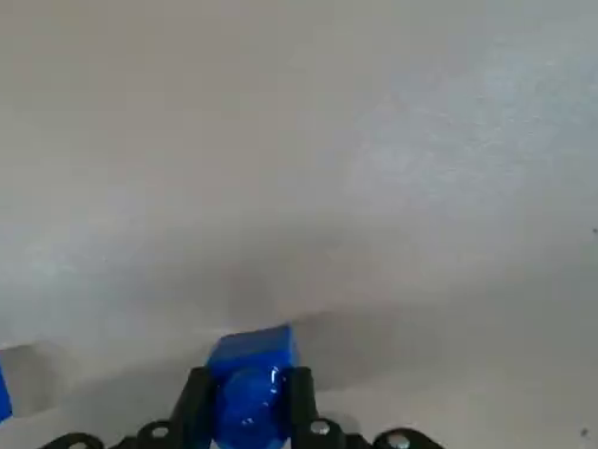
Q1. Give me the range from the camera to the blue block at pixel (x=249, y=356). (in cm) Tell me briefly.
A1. Maybe 15.4 centimetres.

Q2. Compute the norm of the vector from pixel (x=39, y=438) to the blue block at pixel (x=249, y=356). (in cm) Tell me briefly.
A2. I get 12.4 centimetres.

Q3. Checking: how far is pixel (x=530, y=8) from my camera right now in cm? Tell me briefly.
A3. Roughly 18.2 centimetres from the viewpoint.

